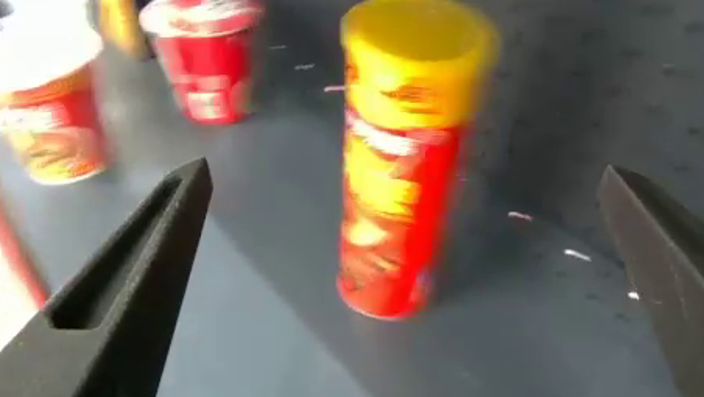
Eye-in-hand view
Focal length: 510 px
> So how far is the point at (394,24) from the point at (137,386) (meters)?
Roughly 0.207 m in a straight line.
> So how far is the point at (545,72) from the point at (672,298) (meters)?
Roughly 0.291 m in a straight line.
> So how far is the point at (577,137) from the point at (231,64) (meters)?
Roughly 0.311 m in a straight line.
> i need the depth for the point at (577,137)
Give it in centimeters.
The depth is 35.7 cm.
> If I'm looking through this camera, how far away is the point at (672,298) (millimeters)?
Roughly 92 mm from the viewpoint.
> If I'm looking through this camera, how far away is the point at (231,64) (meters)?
It's about 0.480 m away.
